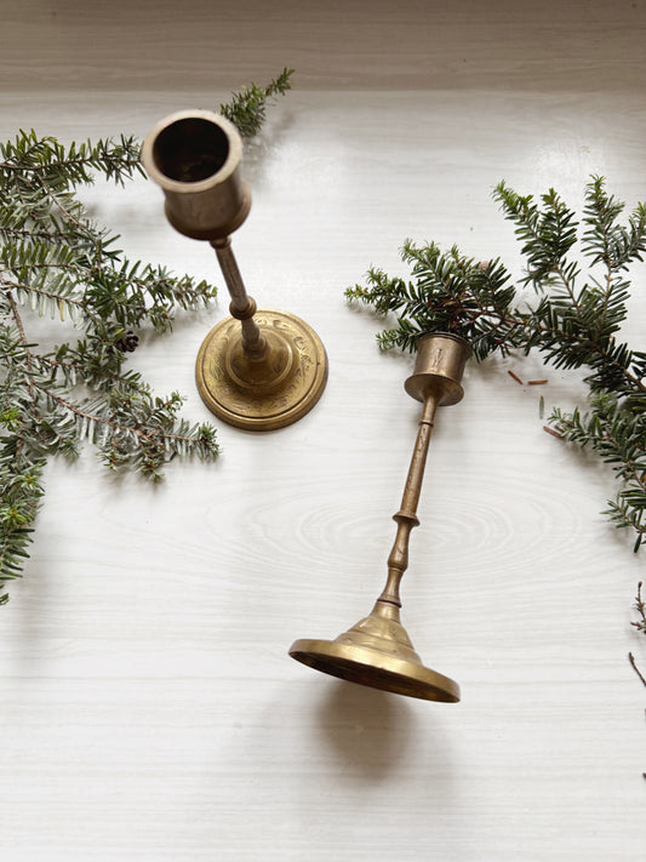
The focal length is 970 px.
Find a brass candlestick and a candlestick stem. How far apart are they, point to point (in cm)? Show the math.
Brass candlestick: at (384, 628), depth ≈ 48.6 cm
Candlestick stem: at (410, 503), depth ≈ 50.7 cm
Gap across the image ≈ 6.3 cm
Depth gap = 50.7 - 48.6 = 2.1 cm
Straight-line distance = √(gap across the image² + depth gap²) = √(6.3² + 2.1²) = 6.6 cm
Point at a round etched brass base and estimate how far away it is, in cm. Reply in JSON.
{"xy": [375, 669], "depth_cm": 48.4}
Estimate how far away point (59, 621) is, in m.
0.537
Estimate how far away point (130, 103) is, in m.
0.593
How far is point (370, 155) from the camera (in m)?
0.586
